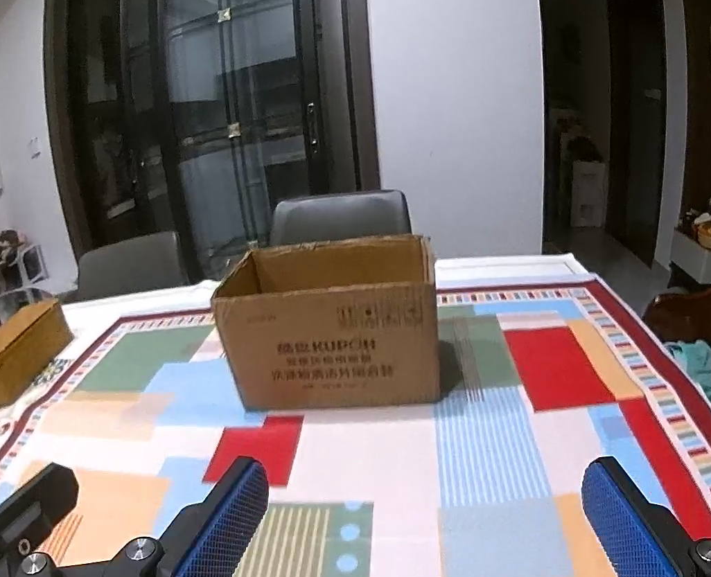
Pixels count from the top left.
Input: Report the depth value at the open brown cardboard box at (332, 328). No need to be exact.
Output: Roughly 0.4m.
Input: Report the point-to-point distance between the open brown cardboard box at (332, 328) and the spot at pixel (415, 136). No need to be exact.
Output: Roughly 1.2m.
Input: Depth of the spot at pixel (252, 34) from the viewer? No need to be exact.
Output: Roughly 1.5m.
